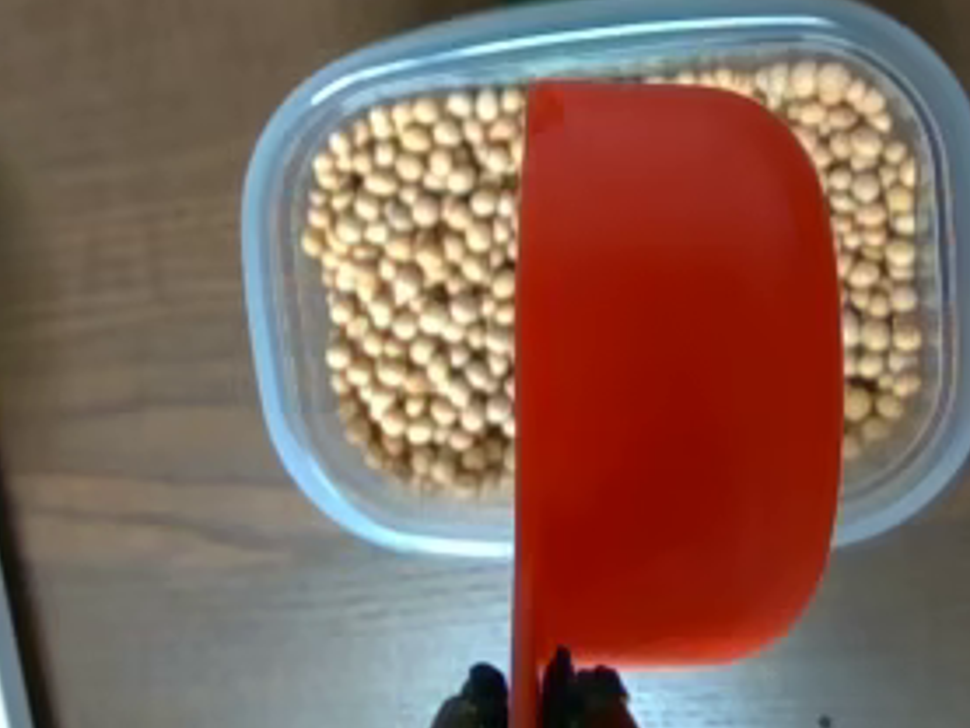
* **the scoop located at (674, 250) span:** 2.1 inches
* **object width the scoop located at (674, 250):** 1.1 inches
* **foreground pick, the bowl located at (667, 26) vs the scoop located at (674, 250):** the scoop
